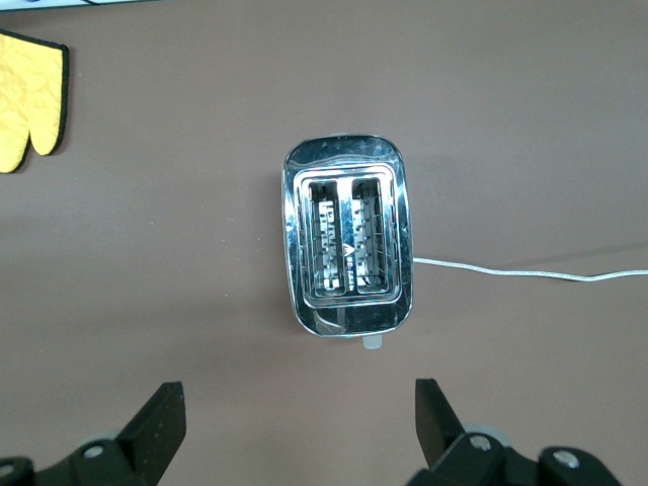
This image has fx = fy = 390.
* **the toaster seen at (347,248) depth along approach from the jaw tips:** 32 cm.
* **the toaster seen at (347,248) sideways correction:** 4 cm right.
